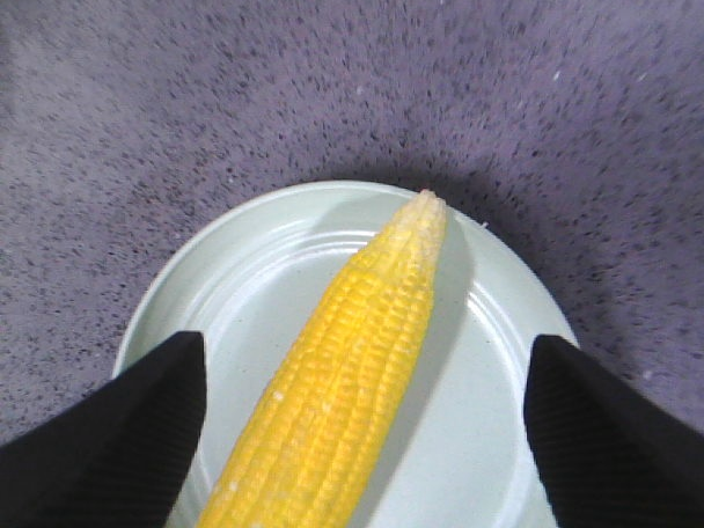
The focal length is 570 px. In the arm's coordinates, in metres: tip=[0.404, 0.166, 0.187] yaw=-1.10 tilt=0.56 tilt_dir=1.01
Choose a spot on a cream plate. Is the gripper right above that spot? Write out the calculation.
Cream plate: pixel (246, 284)
Spot straight below the gripper: (452, 338)
Gap right in the image ≈ -0.088 m
Gap up in the image ≈ 0.020 m
Image right, in the arm's axes = (cos(yaw), sin(yaw)) = (cos(-1.10), sin(-1.10)) = (0.454, -0.891)
Image up, in the arm's axes = (-sin(yaw), cos(yaw)) = (0.891, 0.454)
Move = gap right × image right + gap up × image up = -0.088 × (0.454, -0.891) + 0.020 × (0.891, 0.454) = (-0.022, 0.087) m
New position = tip + move = (0.404, 0.166) + (-0.022, 0.087) = (0.382, 0.253) m
Distance to move = √((-0.022)² + 0.087²) = 0.090 m
Lined up (within 0.02 m)? 0.090 ≥ 0.02, so no
